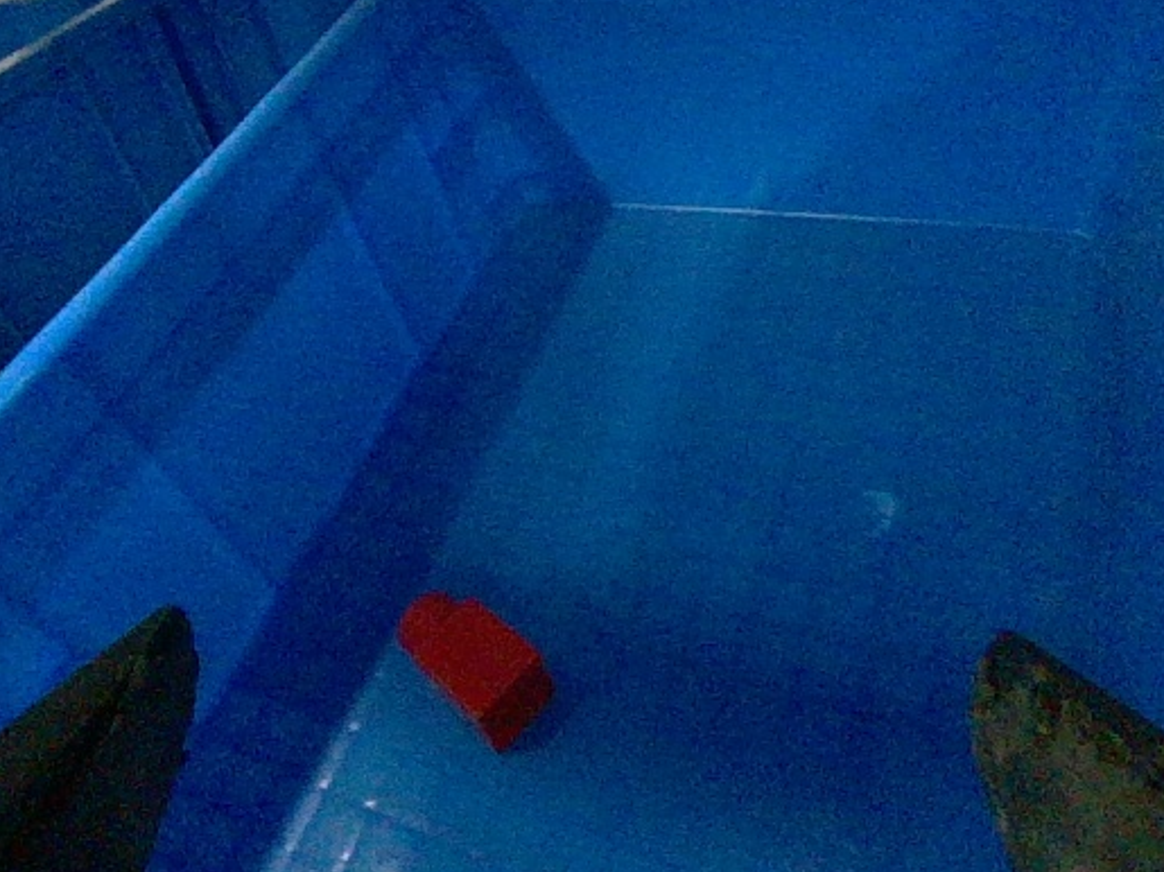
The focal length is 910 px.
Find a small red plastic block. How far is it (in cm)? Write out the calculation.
Location: (478, 665)
Edges: (422, 597), (535, 721)
Size in the image = √((535 - 422)² + (721 - 597)²) = 168 px
Real size ≈ 6.4 cm
Distance = focal length × real size / size in the image = 910 × 6.4 / 168 = 34.7 cm
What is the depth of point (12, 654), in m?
0.282
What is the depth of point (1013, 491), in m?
0.344
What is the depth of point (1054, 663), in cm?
8.8
